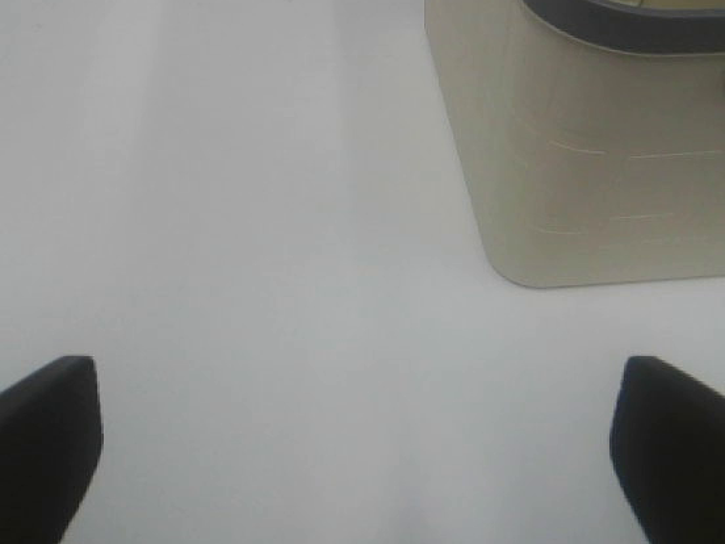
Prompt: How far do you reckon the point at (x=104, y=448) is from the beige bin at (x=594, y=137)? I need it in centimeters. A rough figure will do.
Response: 30 cm

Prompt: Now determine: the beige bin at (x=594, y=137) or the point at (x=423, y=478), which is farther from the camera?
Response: the point at (x=423, y=478)

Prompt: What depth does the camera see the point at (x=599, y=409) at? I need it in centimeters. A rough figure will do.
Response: 38 cm

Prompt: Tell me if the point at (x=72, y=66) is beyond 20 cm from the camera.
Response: yes

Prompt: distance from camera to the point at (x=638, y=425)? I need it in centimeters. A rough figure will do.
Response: 11 cm

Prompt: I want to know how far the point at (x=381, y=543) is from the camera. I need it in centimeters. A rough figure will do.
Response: 34 cm

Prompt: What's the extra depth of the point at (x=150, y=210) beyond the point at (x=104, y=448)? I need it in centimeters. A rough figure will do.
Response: 10 cm

